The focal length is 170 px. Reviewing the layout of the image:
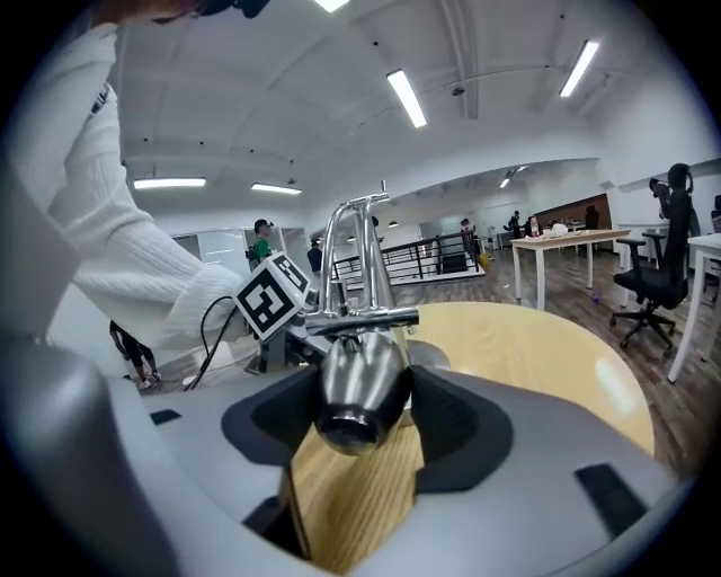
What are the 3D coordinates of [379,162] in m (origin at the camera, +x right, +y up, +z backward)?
(0.394, 2.989, -3.645)

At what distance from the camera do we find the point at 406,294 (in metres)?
3.258

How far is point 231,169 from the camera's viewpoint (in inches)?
113.67

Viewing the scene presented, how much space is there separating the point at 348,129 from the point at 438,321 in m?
4.239

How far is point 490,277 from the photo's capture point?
9.345 ft

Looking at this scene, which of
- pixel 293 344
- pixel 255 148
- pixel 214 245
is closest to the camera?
pixel 293 344

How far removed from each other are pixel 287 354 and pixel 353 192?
15.774 ft

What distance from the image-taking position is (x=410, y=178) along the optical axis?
11.259 ft

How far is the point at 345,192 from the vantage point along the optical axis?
4.367 m

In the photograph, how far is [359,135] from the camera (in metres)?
3.095

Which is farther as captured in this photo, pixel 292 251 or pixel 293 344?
pixel 292 251

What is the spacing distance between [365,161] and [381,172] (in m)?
0.573

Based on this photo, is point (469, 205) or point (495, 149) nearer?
point (495, 149)

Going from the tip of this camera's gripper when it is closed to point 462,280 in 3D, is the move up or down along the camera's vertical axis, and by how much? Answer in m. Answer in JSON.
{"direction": "up", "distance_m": 0.155}

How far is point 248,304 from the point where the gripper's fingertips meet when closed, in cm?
14.3

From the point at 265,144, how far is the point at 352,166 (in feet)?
7.288

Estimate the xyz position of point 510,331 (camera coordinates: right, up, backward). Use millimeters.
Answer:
(264, -84, -243)

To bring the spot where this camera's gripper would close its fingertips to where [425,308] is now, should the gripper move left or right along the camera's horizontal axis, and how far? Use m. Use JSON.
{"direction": "right", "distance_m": 0.191}

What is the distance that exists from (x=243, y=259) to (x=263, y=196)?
1910 mm

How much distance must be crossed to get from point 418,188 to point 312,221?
343.8cm

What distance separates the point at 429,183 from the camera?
3246mm

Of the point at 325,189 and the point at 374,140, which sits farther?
the point at 325,189

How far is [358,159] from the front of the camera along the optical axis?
3.864 m

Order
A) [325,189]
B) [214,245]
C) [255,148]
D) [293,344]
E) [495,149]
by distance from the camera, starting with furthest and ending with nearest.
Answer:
[325,189], [214,245], [255,148], [495,149], [293,344]

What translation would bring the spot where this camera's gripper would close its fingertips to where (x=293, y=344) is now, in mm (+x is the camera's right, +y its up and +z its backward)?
(-74, -16, -79)

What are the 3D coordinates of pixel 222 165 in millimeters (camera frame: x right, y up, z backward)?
(-3072, 2626, -2629)

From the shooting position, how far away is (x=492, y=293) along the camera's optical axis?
2.130m
